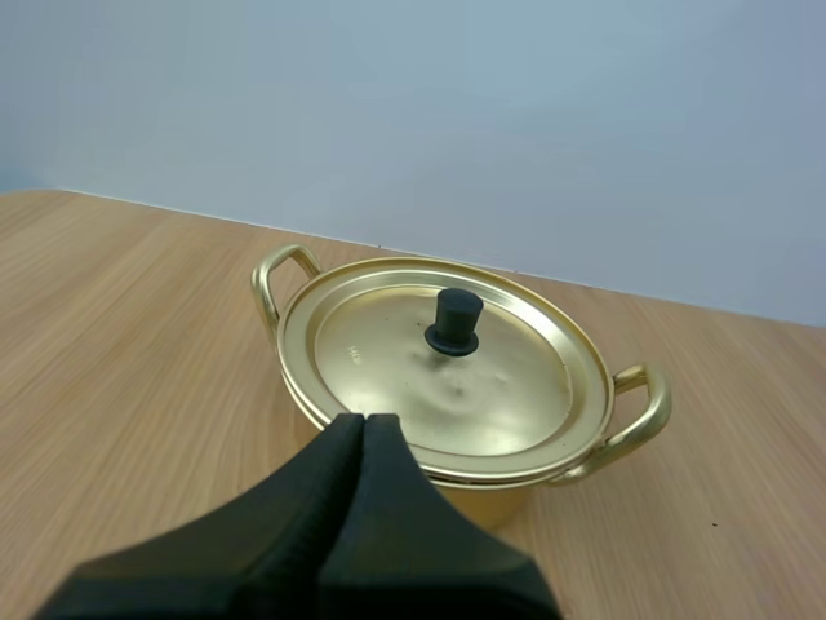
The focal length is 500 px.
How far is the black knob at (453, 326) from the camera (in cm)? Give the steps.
Real span: about 3.2 cm
Edges: (447, 354), (463, 290)
Apparent span = sqrt((463 - 447)^2 + (354 - 290)^2) = 66 px
Distance from the camera = focal length * real span / apparent span = 500 * 3.2 / 66 = 24.2 cm
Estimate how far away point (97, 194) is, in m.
0.461
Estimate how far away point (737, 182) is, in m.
0.443
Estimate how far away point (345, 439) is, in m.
0.102
